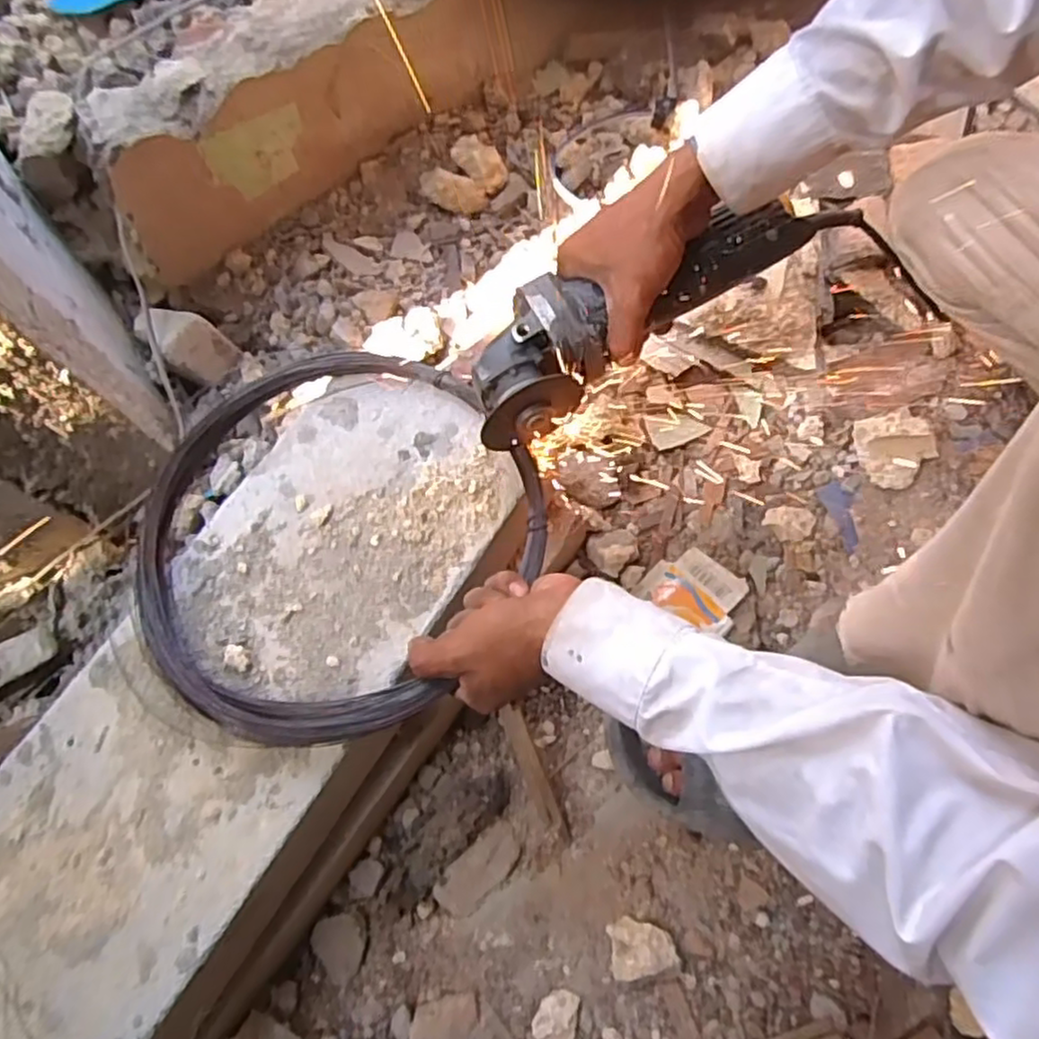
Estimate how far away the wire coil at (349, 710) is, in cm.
50.9
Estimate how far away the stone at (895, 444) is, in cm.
65.3
